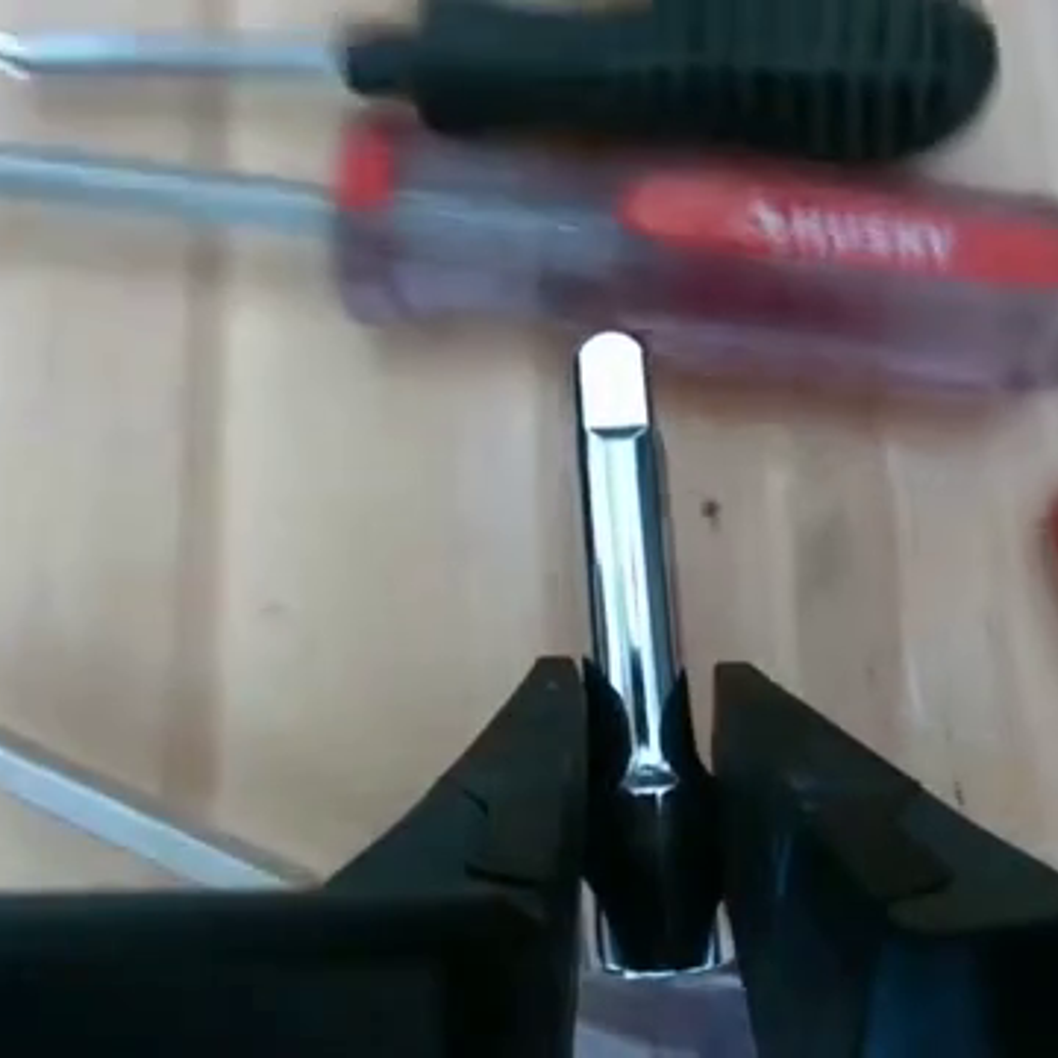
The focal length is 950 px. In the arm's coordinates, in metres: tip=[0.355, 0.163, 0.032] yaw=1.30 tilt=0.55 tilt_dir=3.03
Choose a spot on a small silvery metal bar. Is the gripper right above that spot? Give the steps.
Small silvery metal bar: pixel (618, 530)
Spot straight below the gripper: (654, 696)
Gap right in the image ≈ -0.004 m
Gap up in the image ≈ 0.017 m
Image right, in the arm's axes = (cos(yaw), sin(yaw)) = (cos(1.30), sin(1.30)) = (0.267, 0.964)
Image up, in the arm's axes = (-sin(yaw), cos(yaw)) = (-0.964, 0.267)
Move = gap right × image right + gap up × image up = -0.004 × (0.267, 0.964) + 0.017 × (-0.964, 0.267) = (-0.017, 0.001) m
Target = tip + move = (0.355, 0.163) + (-0.017, 0.001) = (0.338, 0.164) m
Distance to move = √((-0.017)² + 0.001²) = 0.017 m
Lined up (within 0.02 m)? 0.017 < 0.02, so yes
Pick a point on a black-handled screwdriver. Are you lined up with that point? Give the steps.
Black-handled screwdriver: pixel (709, 72)
Spot straight below the gripper: (654, 696)
Gap right in the image ≈ 0.009 m
Gap up in the image ≈ 0.084 m
Image right, in the arm's axes = (cos(yaw), sin(yaw)) = (cos(1.30), sin(1.30)) = (0.267, 0.964)
Image up, in the arm's axes = (-sin(yaw), cos(yaw)) = (-0.964, 0.267)
Move = gap right × image right + gap up × image up = 0.009 × (0.267, 0.964) + 0.084 × (-0.964, 0.267) = (-0.079, 0.031) m
Target = tip + move = (0.355, 0.163) + (-0.079, 0.031) = (0.276, 0.194) m
Distance to move = √((-0.079)² + 0.031²) = 0.085 m
Lined up (within 0.02 m)? 0.085 ≥ 0.02, so no
